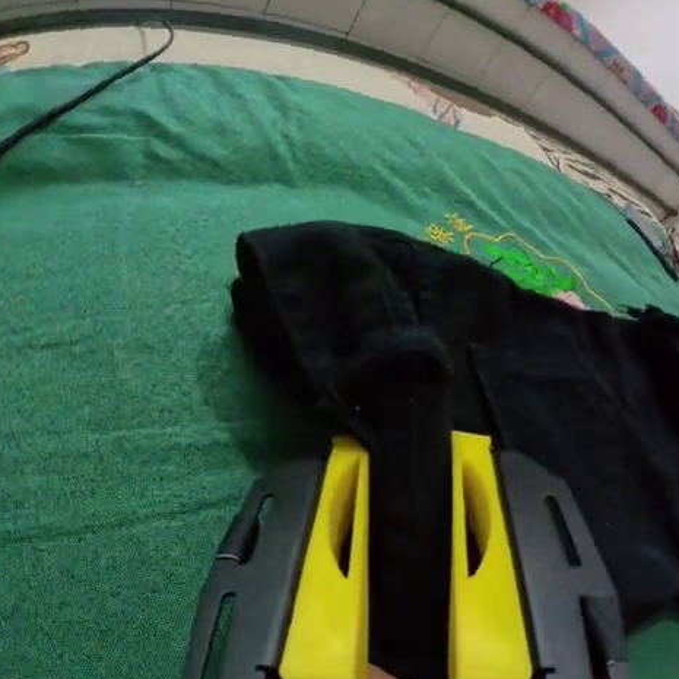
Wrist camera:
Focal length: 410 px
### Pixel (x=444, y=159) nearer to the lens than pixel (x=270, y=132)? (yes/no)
No.

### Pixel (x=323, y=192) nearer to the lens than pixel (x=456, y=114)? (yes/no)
Yes.

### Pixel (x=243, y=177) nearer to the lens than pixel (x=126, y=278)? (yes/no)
No.

